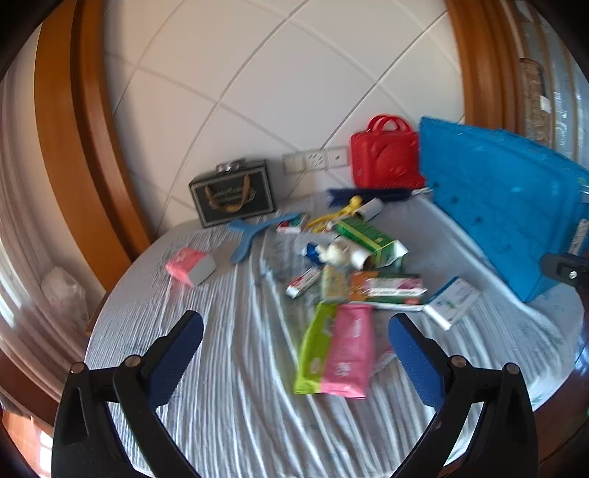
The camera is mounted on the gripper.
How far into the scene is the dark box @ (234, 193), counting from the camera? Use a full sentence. From the look of it, the dark box @ (234, 193) is 70.8 cm from the camera.
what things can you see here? packets, boxes, a red case, a blue bin, a silvery cloth
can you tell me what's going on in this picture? a two-fingered gripper is reaching over a surface covered in shiny grey cloth, with assorted packets, boxes and other items scattered on it.
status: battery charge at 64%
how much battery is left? the battery is at 64%.
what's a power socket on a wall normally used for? it's for plugging in electrical devices so they get power.
